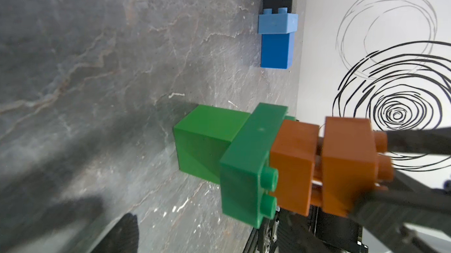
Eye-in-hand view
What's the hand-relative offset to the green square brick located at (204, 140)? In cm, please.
left by 0.1 cm / up by 1.2 cm / forward by 3.8 cm
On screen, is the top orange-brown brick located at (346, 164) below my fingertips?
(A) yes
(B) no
B
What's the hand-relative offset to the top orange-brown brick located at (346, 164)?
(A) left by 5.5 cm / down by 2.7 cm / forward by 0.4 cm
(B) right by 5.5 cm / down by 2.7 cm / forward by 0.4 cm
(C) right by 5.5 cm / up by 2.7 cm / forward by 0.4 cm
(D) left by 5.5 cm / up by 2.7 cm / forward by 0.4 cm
C
